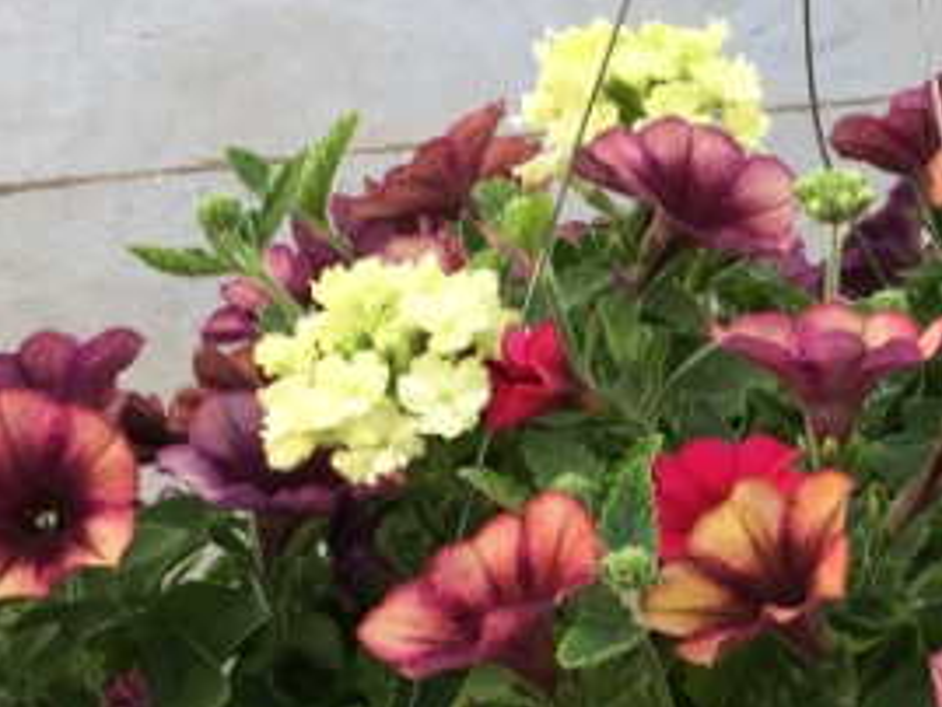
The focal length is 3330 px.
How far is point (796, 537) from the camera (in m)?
0.75
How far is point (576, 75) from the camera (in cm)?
92.2
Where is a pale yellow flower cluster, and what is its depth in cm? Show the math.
Position in the image: (379, 365)
Opposite edges: (267, 442), (499, 285)
Span in the image = sqrt((499 - 267)^2 + (442 - 285)^2) = 280 px
Real span ≈ 6.7 cm
Distance from the camera = focal length * real span / span in the image = 3330 * 6.7 / 280 = 79.7 cm
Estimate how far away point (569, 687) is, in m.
0.78
